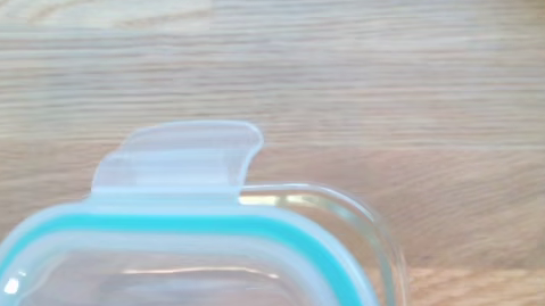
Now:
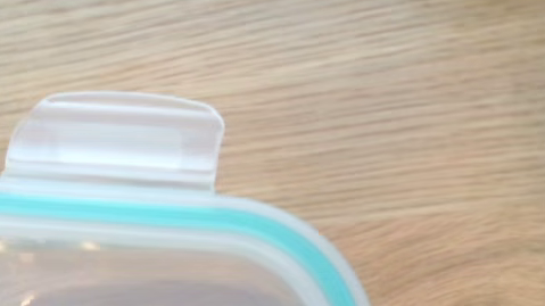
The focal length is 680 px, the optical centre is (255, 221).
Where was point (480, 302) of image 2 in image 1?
out of view
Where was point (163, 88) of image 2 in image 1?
[356, 39]
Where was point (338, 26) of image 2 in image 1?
[484, 15]
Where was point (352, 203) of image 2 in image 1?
[490, 136]
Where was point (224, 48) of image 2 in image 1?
[403, 18]
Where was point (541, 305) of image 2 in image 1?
out of view
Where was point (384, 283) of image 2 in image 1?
[512, 195]
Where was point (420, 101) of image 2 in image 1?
[539, 73]
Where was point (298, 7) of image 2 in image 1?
out of view
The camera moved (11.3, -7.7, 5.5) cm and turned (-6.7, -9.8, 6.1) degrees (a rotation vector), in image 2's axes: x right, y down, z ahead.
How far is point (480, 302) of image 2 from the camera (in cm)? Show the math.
In image 1: out of view, so can't triangulate
Depth by eye ≈ 20.7 cm
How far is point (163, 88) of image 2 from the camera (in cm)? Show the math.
In image 1: (356, 39)
Lens distortion: small
Corrected for the turn = (356, 39) rotated by (6.7, 9.8, -6.1) degrees = (460, -76)
Parallax in x = 460 − 163 = 297 px
Pixels from centre = 460 − 255 = 205 px
Depth = (focal length × move right − pixels from centre × move ahead) ÷ parallax = (680 × 11.3 − 205 × 5.5) ÷ 297 = (7684 − 1127.5) ÷ 297 = 6556.5 ÷ 297 = 22.1 cm
